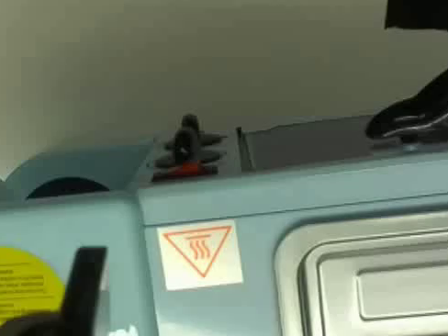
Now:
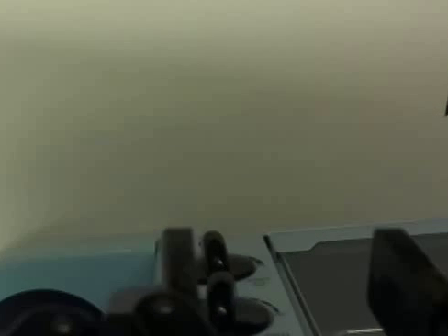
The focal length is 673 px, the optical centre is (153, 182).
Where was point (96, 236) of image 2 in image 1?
[111, 142]
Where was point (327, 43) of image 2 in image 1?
out of view
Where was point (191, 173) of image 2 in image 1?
[183, 87]
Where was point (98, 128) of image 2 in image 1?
[109, 54]
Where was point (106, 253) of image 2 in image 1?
[120, 155]
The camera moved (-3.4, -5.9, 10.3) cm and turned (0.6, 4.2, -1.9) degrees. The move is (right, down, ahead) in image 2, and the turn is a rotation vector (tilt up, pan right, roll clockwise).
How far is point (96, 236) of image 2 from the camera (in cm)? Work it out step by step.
In image 1: (111, 142)
Lens distortion: small
Without the rotation = (111, 142) rotated by (-0.6, -4.2, 1.9) degrees = (62, 147)
Disparity in y = 147 - 236 = -89 px
Pixels from centre = 147 - 182 = -35 px
Depth = (focal length · move down - pixels from centre · move ahead) / disparity = (673 · (-5.9) - (-35) · 10.3) / (-89) = (-3970.7 - (-360.5)) / (-89) = -3610.2 / (-89) = 40.6 cm
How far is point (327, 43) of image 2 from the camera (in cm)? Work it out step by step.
In image 1: out of view, so can't triangulate
Depth by eye ≈ 37.0 cm
